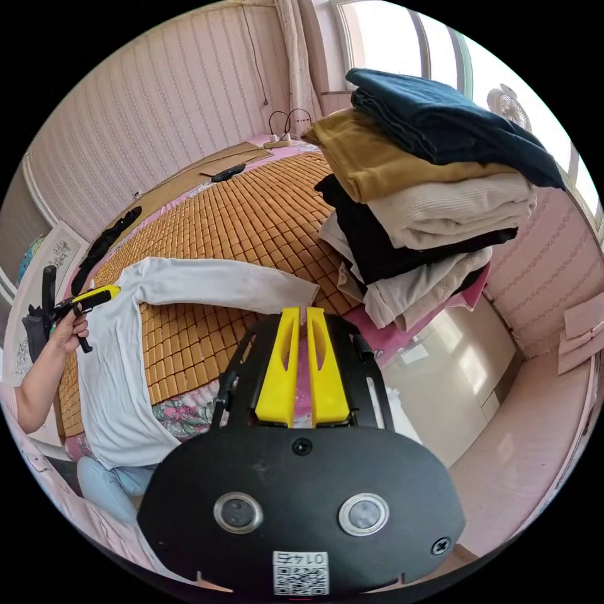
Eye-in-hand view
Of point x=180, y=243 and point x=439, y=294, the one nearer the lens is point x=439, y=294.
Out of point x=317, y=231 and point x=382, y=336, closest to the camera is point x=382, y=336.
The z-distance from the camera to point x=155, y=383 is 27 cm.
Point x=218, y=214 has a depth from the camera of 49 cm.
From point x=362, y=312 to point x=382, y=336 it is 5 cm.
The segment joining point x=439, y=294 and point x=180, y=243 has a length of 65 cm.
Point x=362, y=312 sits 26 cm from the camera.
